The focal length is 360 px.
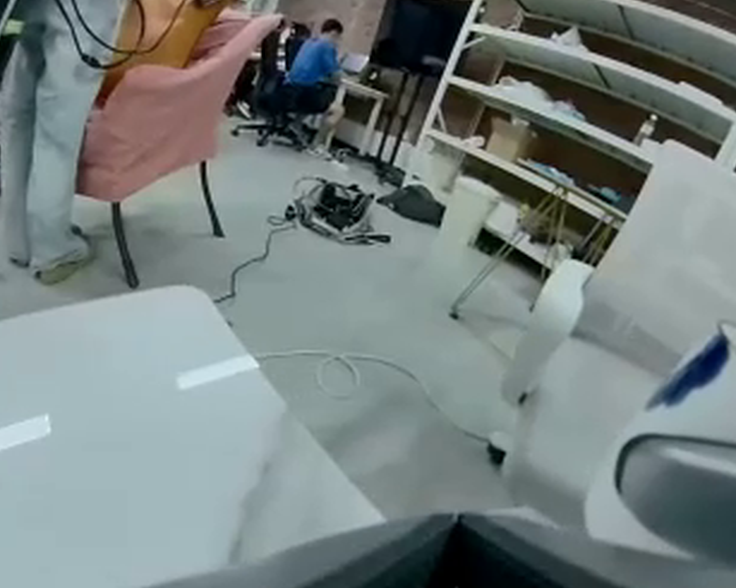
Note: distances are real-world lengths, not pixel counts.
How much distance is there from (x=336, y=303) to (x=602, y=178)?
212.7 centimetres

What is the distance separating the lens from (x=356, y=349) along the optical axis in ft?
3.528

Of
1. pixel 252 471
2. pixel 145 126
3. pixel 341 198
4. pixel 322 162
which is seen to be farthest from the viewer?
pixel 322 162

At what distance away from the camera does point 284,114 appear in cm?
335.2

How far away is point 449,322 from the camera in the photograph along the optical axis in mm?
1367

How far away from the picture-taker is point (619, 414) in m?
0.443

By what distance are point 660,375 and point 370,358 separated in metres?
0.757

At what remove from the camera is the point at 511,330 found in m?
1.458

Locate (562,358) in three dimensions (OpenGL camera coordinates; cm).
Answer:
(32.5, -10.7, -54.4)

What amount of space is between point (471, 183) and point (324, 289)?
140.7 centimetres

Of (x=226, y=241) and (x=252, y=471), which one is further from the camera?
(x=226, y=241)

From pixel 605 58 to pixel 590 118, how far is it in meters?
0.658

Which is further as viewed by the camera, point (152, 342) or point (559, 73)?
point (559, 73)

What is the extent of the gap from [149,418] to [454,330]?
118.8 cm

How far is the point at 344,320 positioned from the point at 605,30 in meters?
2.819

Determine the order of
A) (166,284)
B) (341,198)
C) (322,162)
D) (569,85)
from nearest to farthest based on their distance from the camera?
(166,284), (341,198), (569,85), (322,162)

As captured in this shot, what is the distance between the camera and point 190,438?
0.801 feet

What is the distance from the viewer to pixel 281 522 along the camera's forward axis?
207 mm

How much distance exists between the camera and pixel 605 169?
214.6 centimetres

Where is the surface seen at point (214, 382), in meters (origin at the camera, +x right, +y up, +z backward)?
(-0.128, -0.070, -0.293)

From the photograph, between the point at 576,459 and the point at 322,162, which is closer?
the point at 576,459

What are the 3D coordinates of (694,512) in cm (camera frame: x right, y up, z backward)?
(7.3, -5.0, -5.3)

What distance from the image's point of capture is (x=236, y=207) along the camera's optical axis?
5.831ft
